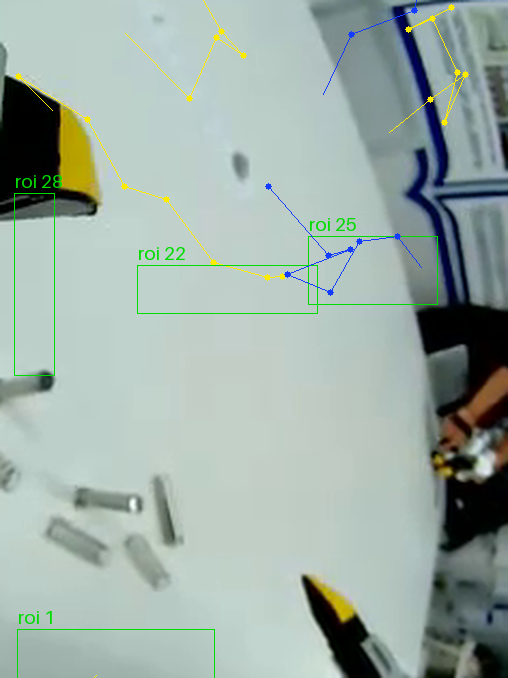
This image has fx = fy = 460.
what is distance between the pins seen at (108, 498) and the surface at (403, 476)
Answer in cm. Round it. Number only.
99
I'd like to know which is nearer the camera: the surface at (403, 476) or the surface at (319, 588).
surface at (319, 588)
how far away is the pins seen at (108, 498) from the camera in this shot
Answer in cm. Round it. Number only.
27
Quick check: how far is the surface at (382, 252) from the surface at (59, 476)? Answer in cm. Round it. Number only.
94
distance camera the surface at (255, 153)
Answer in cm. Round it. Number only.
56
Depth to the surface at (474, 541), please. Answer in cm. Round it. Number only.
222
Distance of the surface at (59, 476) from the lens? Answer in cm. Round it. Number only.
28
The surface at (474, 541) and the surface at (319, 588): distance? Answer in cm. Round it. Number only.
246
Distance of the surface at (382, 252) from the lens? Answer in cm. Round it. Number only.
106
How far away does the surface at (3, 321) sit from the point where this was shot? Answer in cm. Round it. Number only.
26
